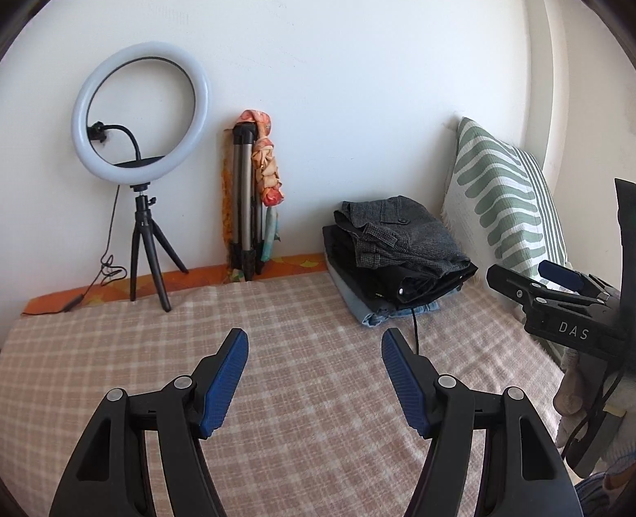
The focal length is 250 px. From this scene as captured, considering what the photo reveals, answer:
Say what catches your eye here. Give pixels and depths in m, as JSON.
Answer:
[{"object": "checked bed cover", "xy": [279, 363], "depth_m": 0.332}, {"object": "small tripod", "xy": [143, 216], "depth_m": 0.351}, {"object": "orange cloth", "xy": [268, 173], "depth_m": 0.412}, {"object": "green-and-white striped pillow", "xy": [504, 200], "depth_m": 0.494}]

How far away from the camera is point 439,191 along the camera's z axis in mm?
676

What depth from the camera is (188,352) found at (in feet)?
1.059

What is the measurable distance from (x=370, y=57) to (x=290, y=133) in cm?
25.9

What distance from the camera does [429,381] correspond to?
72 millimetres

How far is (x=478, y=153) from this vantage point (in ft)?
1.749

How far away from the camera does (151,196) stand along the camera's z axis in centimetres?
40.0

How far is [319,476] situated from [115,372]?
0.318 m

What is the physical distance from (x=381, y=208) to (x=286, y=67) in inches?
14.11

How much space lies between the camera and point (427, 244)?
0.400 m

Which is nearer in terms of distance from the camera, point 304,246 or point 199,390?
point 199,390

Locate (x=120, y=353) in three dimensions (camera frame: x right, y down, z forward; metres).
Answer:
(-0.312, 0.147, 0.286)

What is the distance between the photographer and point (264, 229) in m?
0.489

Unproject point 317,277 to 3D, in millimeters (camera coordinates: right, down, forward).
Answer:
(-2, 40, 524)

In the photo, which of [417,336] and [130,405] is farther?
[417,336]

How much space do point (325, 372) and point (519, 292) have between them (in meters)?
0.271

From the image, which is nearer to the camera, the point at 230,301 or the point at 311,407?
the point at 311,407

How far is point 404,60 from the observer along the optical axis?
0.432 m
